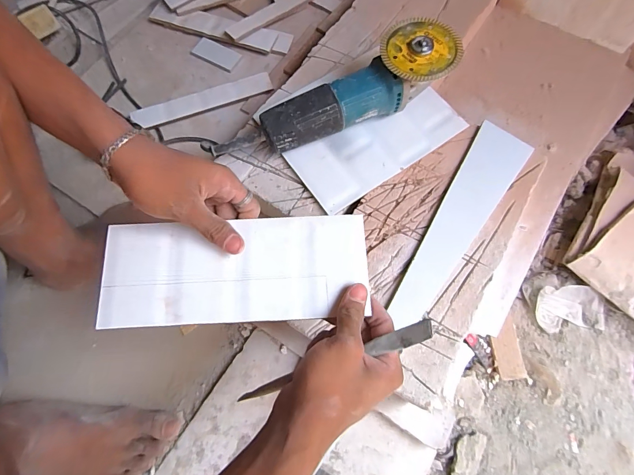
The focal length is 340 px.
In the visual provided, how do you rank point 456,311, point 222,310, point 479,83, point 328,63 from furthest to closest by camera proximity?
point 479,83 → point 328,63 → point 456,311 → point 222,310

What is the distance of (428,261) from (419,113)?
8.70 inches

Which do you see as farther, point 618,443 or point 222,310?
point 618,443

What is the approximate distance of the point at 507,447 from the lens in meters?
0.562

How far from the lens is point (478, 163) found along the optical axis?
0.471m

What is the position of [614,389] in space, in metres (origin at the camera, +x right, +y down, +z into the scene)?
(0.527, 0.269, 0.609)

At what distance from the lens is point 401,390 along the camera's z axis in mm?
398

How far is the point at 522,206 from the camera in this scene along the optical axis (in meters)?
0.477

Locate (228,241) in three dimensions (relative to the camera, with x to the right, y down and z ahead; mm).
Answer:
(-81, 4, 313)

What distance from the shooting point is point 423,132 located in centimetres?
49.5

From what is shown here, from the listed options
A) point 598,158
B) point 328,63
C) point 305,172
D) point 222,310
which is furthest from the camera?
point 598,158

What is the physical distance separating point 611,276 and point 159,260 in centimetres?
74.1

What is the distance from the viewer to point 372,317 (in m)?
0.316

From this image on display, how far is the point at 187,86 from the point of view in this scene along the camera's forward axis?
2.043 feet

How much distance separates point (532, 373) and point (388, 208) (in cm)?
40.7

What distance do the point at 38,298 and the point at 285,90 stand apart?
1.593 feet

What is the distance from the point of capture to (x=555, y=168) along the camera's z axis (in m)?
0.573

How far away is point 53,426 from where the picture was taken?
1.332ft

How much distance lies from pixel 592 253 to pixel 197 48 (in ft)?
2.671

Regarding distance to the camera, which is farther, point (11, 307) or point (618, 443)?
point (618, 443)

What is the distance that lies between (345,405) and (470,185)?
13.56 inches

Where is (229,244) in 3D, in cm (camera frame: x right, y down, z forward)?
(-8.0, 0.6, 31.3)

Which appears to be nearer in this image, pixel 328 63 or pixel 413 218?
pixel 413 218
